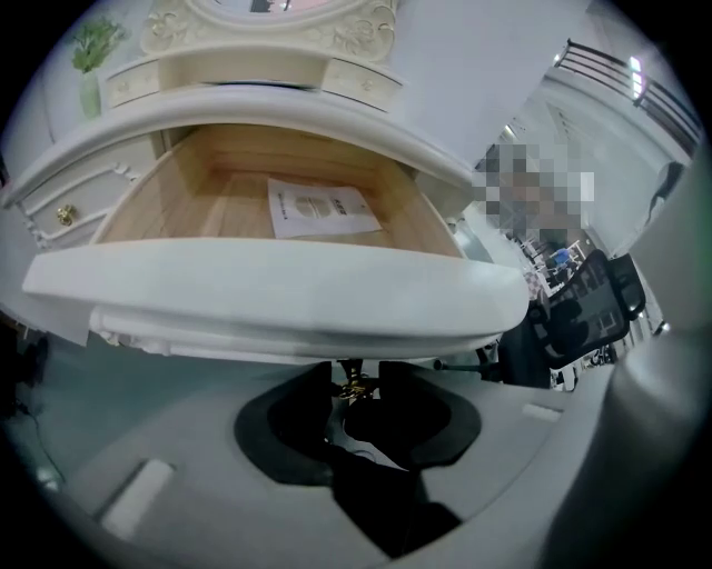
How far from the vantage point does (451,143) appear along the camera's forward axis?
51.5 centimetres

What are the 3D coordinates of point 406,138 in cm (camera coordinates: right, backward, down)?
(5.0, -13.5, -14.6)

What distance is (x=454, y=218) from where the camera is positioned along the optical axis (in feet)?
0.95

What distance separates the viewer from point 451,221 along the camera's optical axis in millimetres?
294

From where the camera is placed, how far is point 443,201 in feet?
0.84

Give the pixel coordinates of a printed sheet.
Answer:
(320,209)

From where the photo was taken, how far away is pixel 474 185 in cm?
20.4

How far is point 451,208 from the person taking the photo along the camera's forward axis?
0.27m

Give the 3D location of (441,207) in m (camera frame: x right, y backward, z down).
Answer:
(0.148, -0.265, -0.133)

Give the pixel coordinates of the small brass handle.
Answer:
(356, 390)

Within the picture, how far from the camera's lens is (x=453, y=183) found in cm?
20.0

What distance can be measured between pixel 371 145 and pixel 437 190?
0.15m

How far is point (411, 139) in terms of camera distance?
136 mm
